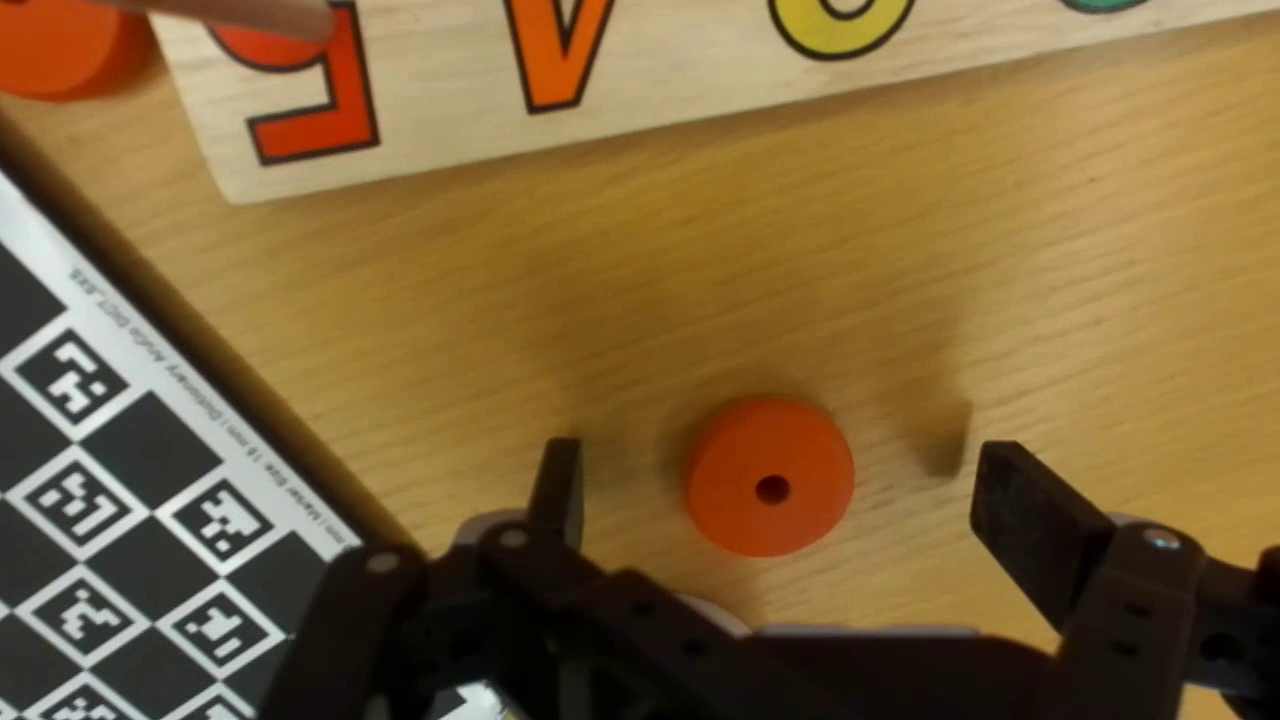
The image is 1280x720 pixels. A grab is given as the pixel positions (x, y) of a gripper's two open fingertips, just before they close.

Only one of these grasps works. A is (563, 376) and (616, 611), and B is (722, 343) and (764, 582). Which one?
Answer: B

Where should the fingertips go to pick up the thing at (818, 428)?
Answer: [[640, 513], [891, 421]]

